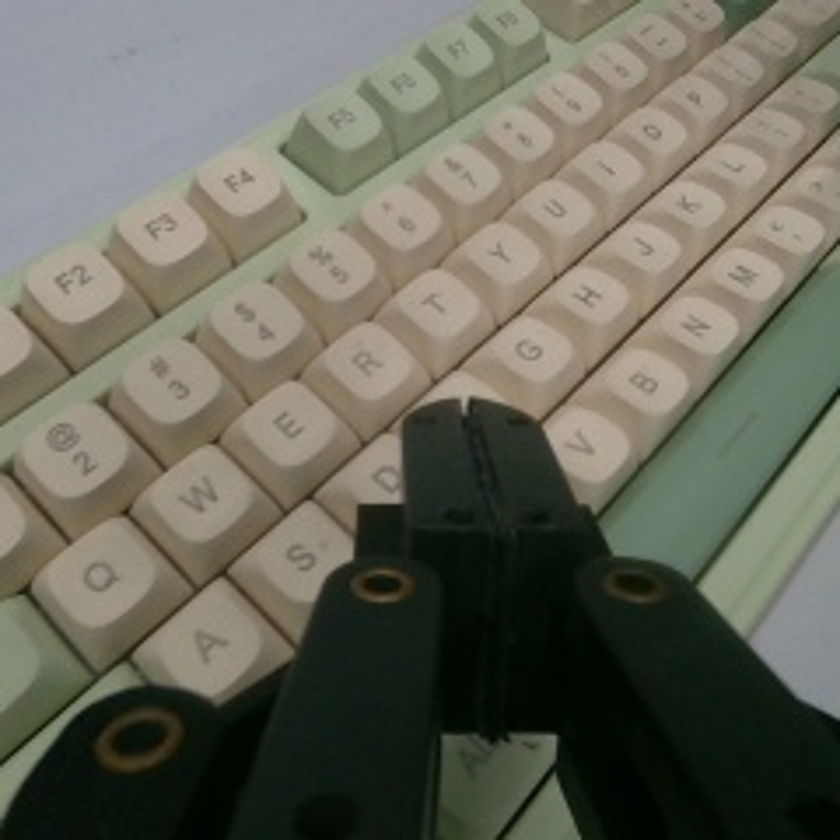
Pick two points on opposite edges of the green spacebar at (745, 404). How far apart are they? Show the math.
Physical span ≈ 1.7 cm
Edge pixels: (719, 382), (794, 446)
Apparent span = √((794 - 719)² + (446 - 382)²) = 99 px
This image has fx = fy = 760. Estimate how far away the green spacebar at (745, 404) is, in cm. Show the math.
Distance = focal length · physical span / apparent span = 760 · 1.7 / 99 = 13.1 cm
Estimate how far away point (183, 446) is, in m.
0.127
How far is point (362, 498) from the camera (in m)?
0.123
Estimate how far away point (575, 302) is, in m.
0.148
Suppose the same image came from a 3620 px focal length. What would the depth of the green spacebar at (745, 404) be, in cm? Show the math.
Distance = focal length · physical span / apparent span = 3620 · 1.7 / 99 = 62.2 cm
